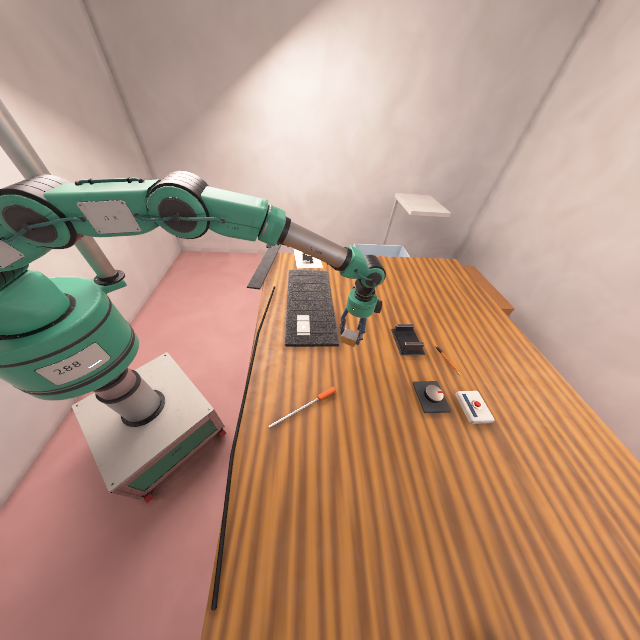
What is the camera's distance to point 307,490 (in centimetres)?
66.5

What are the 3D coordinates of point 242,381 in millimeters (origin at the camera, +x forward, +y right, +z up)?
(1683, -576, -457)

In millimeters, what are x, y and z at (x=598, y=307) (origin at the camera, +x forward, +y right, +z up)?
(1662, 2044, 92)

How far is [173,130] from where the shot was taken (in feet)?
6.64

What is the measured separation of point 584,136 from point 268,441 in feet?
9.96

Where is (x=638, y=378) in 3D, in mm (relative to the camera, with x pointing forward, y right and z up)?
(1466, 2061, -379)

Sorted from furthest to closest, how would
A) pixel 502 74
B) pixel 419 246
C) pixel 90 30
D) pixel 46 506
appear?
pixel 419 246, pixel 502 74, pixel 90 30, pixel 46 506

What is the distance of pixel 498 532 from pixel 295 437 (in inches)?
24.68

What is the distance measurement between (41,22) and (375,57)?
83.29 inches

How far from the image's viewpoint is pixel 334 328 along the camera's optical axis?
1096 mm

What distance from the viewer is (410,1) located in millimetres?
1612

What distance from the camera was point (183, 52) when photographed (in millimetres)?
1710

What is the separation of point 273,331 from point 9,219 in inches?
30.86

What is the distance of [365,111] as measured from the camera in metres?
2.02

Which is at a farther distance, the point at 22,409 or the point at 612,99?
the point at 612,99

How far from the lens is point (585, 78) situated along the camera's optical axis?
1.75 m

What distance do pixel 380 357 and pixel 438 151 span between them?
7.928 feet

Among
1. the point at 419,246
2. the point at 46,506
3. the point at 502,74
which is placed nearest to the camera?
the point at 46,506

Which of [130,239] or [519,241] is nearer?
[130,239]

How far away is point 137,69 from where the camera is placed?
69.12 inches

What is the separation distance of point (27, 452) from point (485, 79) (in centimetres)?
412.7

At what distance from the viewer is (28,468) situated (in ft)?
4.04

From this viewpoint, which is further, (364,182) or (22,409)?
(364,182)
